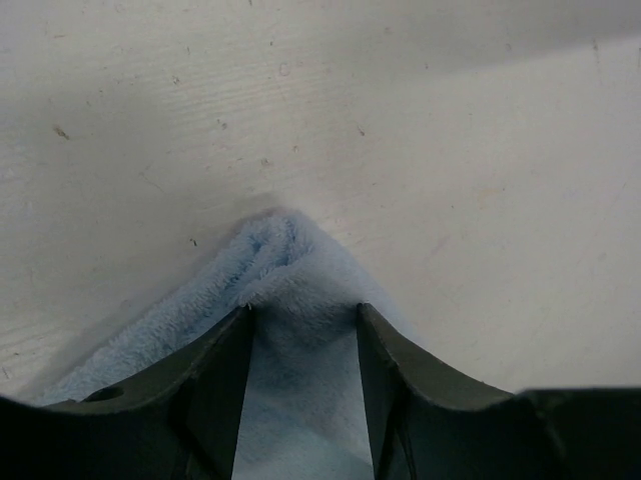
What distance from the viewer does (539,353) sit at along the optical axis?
26.1 centimetres

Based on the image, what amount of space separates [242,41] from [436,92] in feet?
0.289

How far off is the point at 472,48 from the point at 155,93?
5.47 inches

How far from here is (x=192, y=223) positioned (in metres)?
0.144

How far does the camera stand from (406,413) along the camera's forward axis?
6.3cm

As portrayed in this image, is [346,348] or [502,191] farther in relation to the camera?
[502,191]

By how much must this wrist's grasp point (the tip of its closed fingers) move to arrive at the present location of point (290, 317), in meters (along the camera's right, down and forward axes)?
(-0.006, 0.004, 0.002)

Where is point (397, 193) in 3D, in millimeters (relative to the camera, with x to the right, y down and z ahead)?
(32, -23, 180)

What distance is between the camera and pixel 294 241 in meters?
0.151

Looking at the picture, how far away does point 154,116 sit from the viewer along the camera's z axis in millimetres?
130

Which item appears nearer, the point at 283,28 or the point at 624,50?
the point at 283,28

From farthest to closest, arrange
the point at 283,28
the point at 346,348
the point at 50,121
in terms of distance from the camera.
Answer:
1. the point at 346,348
2. the point at 283,28
3. the point at 50,121

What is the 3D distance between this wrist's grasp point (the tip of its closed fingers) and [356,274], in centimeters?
2.7

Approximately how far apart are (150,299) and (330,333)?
6.9cm

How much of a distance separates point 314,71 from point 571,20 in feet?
0.488

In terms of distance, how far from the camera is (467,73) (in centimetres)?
18.0

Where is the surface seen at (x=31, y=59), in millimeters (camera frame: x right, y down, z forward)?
(-87, -54, 113)

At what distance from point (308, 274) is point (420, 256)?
0.236 ft

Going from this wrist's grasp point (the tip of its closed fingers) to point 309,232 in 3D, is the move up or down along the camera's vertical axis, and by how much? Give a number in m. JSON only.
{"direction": "up", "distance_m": 0.029}

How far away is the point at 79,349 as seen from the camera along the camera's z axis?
0.138 m

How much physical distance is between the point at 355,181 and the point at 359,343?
70 mm

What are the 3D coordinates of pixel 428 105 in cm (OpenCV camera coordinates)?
(4.6, -6.2, 17.5)

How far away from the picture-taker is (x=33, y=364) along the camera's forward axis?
13.3 cm

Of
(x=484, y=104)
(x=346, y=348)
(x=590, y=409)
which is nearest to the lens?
(x=590, y=409)

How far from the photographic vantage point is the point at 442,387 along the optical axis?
7.3 cm

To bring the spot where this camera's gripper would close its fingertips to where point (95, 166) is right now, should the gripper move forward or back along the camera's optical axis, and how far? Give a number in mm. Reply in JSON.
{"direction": "back", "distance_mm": 22}

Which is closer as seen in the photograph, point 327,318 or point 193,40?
point 193,40
